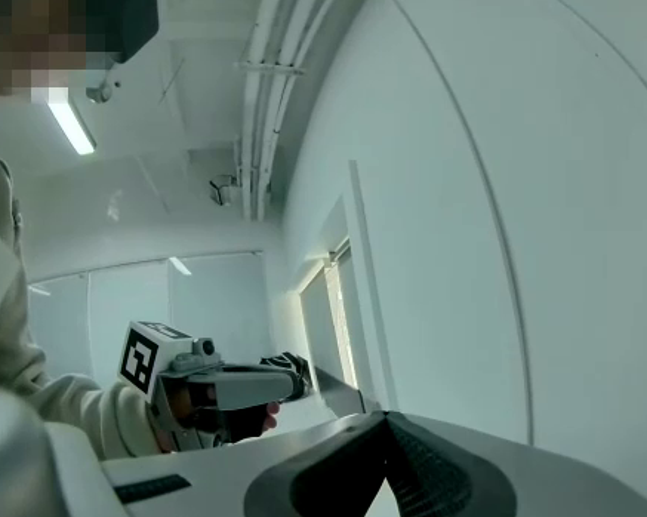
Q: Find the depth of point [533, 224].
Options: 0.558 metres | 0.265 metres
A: 0.265 metres
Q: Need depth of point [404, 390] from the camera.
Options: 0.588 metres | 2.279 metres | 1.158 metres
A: 0.588 metres
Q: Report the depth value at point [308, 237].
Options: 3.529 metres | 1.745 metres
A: 1.745 metres
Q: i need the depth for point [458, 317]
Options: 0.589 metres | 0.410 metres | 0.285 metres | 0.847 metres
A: 0.410 metres
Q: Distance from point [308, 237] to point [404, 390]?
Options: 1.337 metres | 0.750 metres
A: 1.337 metres
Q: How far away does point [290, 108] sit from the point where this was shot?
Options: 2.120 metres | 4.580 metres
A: 2.120 metres
